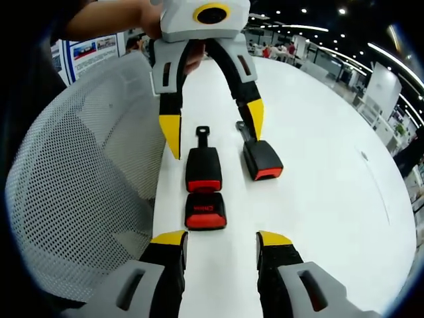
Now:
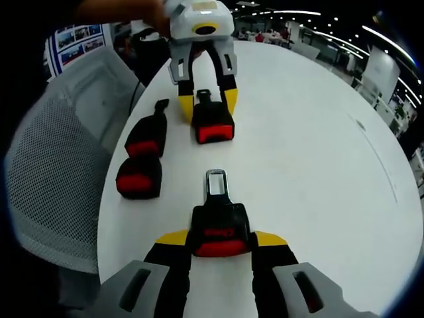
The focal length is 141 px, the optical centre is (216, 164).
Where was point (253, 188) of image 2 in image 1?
[292, 218]
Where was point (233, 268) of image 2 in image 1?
hidden
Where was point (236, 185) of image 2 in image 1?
[281, 217]
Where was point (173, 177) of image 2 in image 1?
[232, 211]
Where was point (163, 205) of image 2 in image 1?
[228, 236]
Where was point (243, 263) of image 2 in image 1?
hidden
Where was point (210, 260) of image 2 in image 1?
hidden
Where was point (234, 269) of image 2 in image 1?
hidden
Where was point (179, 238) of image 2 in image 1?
on the gripper
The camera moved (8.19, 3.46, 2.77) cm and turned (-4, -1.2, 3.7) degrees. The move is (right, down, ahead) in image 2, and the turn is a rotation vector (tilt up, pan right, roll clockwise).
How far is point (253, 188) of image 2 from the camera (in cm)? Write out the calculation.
Match in image 1: (292, 218)
Lens distortion: too large to triangulate
Estimated depth ≈ 15.3 cm
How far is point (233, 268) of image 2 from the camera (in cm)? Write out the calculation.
Match in image 1: hidden, so can't triangulate
Estimated depth ≈ 10.6 cm
